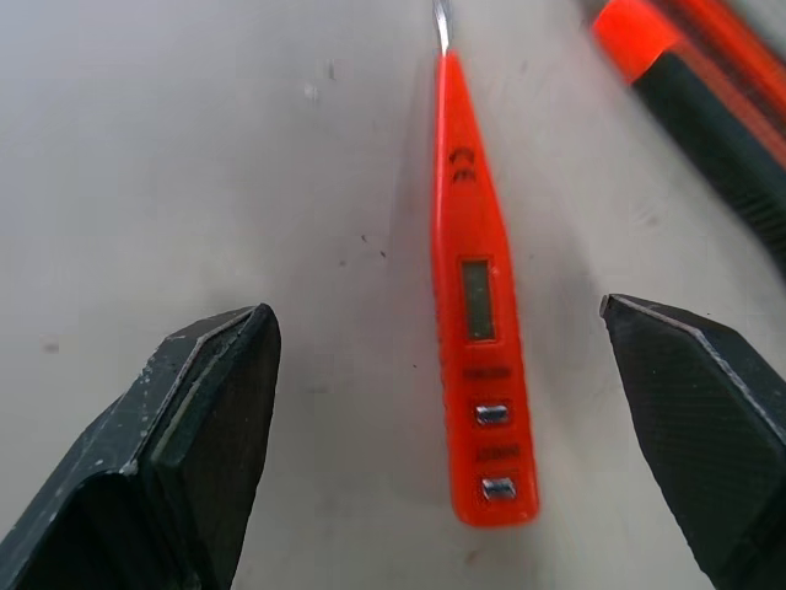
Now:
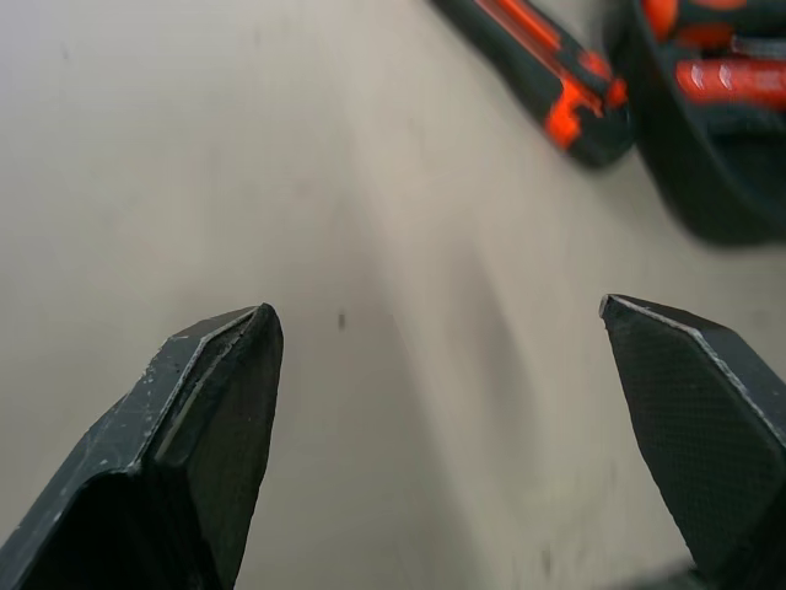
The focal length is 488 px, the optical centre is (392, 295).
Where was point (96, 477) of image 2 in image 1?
on the gripper
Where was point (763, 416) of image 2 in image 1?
on the gripper
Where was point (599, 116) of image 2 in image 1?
out of view
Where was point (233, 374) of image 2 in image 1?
on the gripper
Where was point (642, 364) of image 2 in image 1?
on the gripper
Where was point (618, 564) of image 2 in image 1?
out of view
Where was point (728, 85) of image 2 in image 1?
out of view
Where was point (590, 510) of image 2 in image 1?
out of view
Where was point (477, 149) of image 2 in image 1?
hidden
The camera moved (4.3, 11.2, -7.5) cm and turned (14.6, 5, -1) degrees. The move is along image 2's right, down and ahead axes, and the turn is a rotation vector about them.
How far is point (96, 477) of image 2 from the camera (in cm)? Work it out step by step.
Match in image 1: it moves with the camera, so can't triangulate
Estimated depth ≈ 5.3 cm
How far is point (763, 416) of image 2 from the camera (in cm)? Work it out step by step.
Match in image 1: it moves with the camera, so can't triangulate
Estimated depth ≈ 5.8 cm
